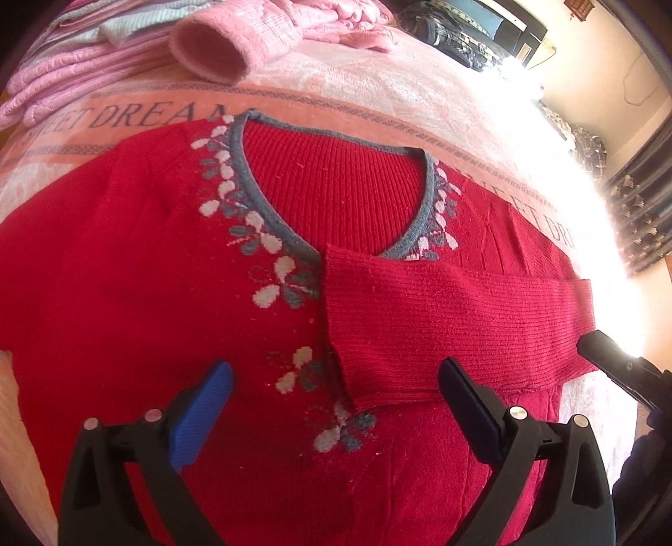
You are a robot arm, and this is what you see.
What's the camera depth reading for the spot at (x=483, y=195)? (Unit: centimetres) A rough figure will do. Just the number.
22
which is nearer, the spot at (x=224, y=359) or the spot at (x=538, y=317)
spot at (x=224, y=359)
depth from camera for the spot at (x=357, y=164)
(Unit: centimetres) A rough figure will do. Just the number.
18
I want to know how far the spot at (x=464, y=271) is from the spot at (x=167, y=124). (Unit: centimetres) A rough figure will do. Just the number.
28
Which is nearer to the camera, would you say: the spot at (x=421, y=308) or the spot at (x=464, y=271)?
spot at (x=421, y=308)
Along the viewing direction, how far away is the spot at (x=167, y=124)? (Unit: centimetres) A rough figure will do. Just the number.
16
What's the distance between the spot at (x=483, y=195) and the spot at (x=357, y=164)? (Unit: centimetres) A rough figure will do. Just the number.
14
